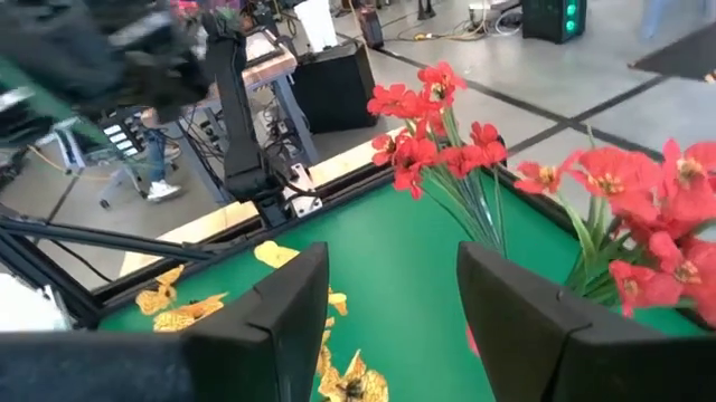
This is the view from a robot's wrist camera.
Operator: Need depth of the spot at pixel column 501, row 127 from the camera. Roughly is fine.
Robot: about 225 cm
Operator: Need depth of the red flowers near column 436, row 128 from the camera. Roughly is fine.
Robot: about 28 cm
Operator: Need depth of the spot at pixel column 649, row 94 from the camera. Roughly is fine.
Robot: about 206 cm
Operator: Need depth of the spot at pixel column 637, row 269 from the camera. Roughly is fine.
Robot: about 16 cm
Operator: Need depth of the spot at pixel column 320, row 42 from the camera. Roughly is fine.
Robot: about 400 cm
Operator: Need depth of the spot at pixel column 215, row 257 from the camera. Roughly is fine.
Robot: about 66 cm
